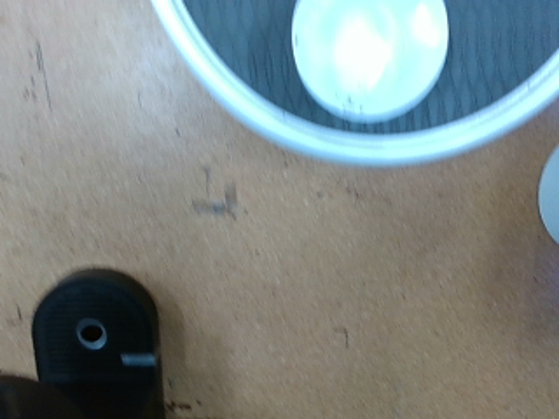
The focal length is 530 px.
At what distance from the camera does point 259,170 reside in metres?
0.523

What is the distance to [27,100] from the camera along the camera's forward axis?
0.505 m

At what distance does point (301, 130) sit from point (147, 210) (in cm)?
25.2

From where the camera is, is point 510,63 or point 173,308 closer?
point 510,63

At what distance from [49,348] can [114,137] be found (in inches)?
8.63

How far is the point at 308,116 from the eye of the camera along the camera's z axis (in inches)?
13.26

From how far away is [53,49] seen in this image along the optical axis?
19.48 inches

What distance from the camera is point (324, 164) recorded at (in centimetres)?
52.3

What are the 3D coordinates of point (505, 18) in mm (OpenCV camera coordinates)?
(131, -115, 325)

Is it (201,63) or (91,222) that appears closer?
(201,63)

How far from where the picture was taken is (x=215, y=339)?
56.6 cm

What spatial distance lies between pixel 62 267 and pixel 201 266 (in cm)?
14.1

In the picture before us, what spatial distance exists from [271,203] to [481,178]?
0.208 meters

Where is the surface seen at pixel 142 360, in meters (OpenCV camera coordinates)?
(-0.146, 0.152, 0.537)

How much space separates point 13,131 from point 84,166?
73mm

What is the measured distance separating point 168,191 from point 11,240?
16.6 cm

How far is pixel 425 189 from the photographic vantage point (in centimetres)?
53.0

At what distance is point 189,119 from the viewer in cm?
51.1

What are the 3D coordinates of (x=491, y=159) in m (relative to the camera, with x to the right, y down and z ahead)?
(0.198, -0.048, 0.524)

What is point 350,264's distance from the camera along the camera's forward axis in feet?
1.797

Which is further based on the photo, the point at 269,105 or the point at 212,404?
the point at 212,404
